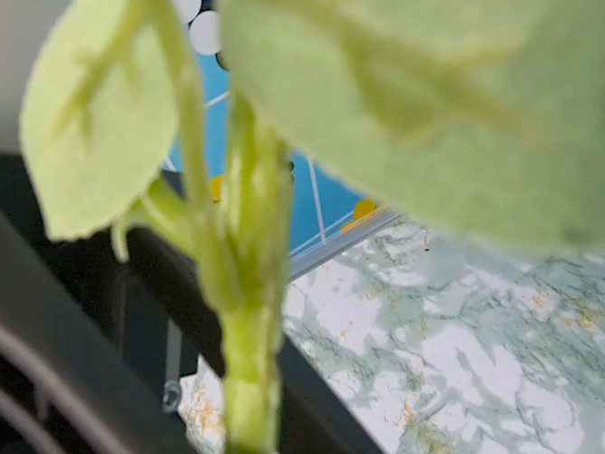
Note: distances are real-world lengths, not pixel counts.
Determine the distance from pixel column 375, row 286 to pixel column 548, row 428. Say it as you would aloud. Nineteen centimetres
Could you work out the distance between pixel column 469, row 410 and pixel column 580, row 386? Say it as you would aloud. Eight centimetres
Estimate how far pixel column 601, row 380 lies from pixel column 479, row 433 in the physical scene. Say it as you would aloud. Nine centimetres
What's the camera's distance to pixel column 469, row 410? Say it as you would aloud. Forty-nine centimetres
